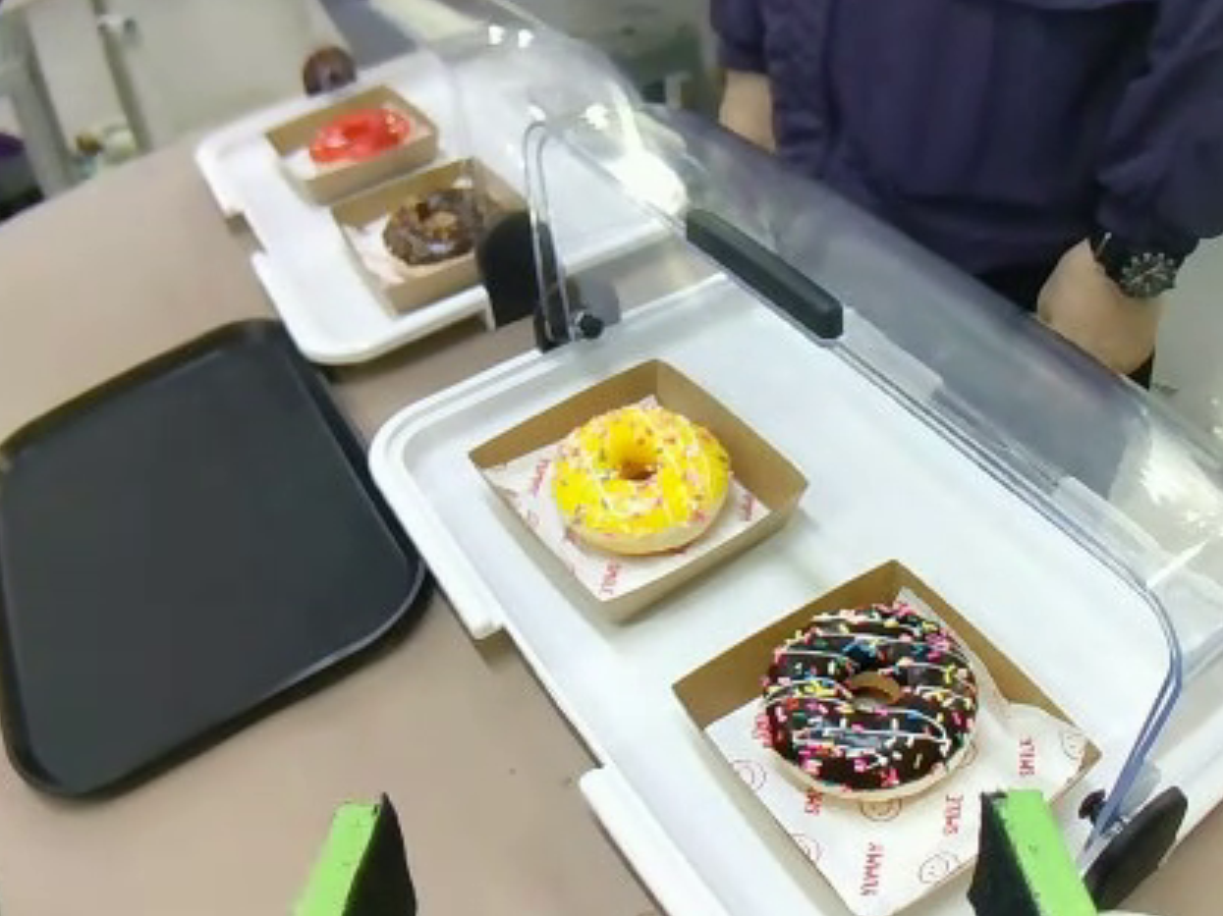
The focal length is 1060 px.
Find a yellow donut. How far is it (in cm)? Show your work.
Position in the image: (643, 475)
Edge pixels: (552, 480), (729, 480)
Apparent size = 729 − 552 = 177 px
Physical size ≈ 9.3 cm
Depth = focal length × physical size / apparent size = 1060 × 9.3 / 177 = 55.7 cm
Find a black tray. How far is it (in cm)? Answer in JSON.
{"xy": [190, 543], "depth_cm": 57.2}
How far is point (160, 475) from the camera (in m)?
0.615
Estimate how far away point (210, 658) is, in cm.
51.3
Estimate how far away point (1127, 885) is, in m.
0.392
